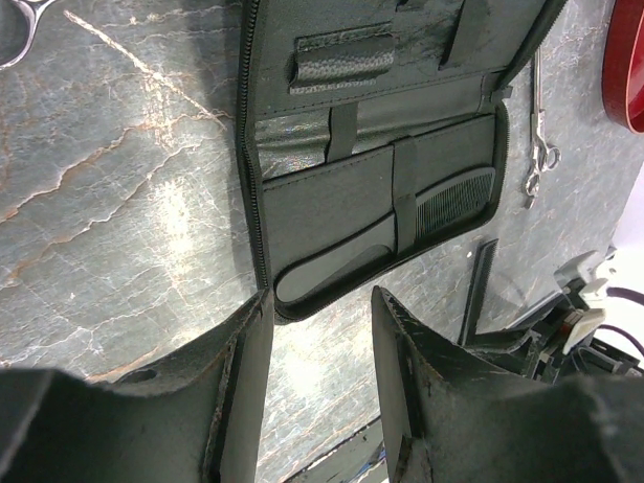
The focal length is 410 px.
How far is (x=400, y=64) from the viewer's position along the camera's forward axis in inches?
8.24

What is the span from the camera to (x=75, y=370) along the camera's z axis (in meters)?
0.18

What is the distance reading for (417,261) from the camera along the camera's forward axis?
0.33 meters

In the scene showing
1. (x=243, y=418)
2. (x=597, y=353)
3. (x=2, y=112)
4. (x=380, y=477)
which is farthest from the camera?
(x=380, y=477)

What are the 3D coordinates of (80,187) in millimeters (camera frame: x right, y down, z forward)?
(-93, -21, 157)

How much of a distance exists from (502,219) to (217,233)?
11.77 inches

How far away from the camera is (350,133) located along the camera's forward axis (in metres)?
0.22

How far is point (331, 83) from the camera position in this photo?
0.19 m

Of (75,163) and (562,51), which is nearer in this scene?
(75,163)

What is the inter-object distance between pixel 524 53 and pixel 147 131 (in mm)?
246

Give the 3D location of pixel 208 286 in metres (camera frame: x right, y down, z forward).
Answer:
(-0.059, 0.024, 0.213)

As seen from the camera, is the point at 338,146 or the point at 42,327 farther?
the point at 338,146

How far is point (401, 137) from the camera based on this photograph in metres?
0.25

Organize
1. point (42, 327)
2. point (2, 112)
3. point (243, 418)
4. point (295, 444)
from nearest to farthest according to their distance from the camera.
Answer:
1. point (243, 418)
2. point (2, 112)
3. point (42, 327)
4. point (295, 444)

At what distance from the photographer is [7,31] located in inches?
5.02

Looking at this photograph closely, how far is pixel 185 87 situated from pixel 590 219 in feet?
1.97

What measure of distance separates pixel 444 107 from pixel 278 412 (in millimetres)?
237

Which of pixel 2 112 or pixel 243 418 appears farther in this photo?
pixel 2 112

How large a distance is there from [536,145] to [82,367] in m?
0.39

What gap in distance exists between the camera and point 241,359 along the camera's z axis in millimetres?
91

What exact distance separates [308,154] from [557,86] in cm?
28.2

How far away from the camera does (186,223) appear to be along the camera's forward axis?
191 mm

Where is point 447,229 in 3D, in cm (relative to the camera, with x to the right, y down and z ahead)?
(9.6, -0.9, 31.4)
